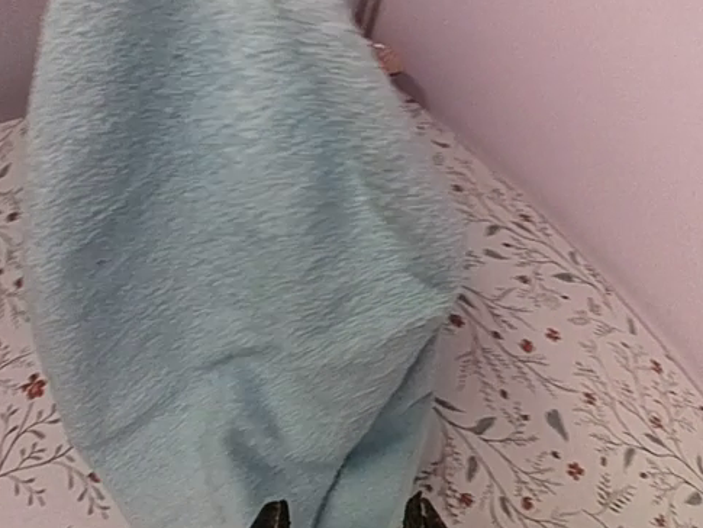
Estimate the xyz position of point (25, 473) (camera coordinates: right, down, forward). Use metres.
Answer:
(-0.211, 0.136, 0.252)

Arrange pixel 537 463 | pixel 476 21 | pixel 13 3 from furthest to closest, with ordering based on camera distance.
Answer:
1. pixel 476 21
2. pixel 13 3
3. pixel 537 463

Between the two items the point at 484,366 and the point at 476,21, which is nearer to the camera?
the point at 484,366

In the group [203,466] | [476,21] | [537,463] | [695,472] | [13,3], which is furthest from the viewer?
[476,21]

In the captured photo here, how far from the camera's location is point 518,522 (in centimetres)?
32.0

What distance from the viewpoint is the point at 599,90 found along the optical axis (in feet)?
1.64

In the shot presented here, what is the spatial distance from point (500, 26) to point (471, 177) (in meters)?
0.21

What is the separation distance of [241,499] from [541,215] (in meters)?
0.51

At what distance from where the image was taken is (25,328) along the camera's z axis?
1.043 feet

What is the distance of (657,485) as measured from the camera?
0.37m

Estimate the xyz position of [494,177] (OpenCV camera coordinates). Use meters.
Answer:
(0.188, -0.113, 0.624)

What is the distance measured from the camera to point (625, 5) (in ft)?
1.42

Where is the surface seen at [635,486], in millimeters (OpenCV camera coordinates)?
(255, 197, 361)

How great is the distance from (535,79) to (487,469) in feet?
1.51

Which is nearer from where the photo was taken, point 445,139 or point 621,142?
point 621,142

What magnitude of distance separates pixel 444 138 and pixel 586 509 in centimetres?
49.3

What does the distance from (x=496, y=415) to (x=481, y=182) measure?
0.32 metres

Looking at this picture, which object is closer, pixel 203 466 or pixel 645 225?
pixel 203 466

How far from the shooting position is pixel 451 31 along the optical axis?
25.06 inches

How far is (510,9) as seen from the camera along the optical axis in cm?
55.2

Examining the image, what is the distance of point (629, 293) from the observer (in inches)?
21.16

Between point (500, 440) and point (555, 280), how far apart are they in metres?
0.22

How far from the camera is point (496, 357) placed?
421 millimetres
